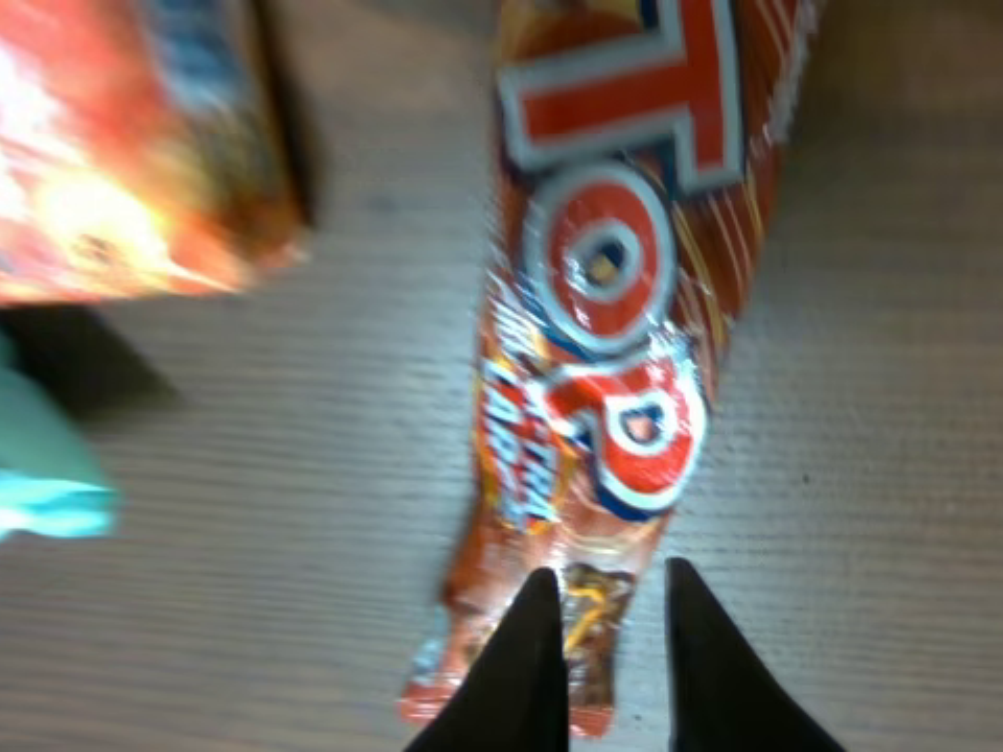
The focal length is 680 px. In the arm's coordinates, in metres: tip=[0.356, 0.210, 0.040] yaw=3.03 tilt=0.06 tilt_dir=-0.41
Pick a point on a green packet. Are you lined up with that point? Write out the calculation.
Green packet: pixel (19, 479)
Where the gripper would land: (601, 543)
Offset right in the image ≈ -0.106 m
Offset up in the image ≈ 0.004 m
Image right, in the arm's axes = (cos(yaw), sin(yaw)) = (cos(3.03), sin(3.03)) = (-0.994, 0.111)
Image up, in the arm's axes = (-sin(yaw), cos(yaw)) = (-0.111, -0.994)
Move = offset right × image right + offset up × image up = -0.106 × (-0.994, 0.111) + 0.004 × (-0.111, -0.994) = (0.105, -0.016) m
Goal = tip + move = (0.356, 0.210) + (0.105, -0.016) = (0.461, 0.194) m
Length of the move = √(0.105² + (-0.016)²) = 0.106 m
Lined up (within 0.02 m)? 0.106 ≥ 0.02, so no
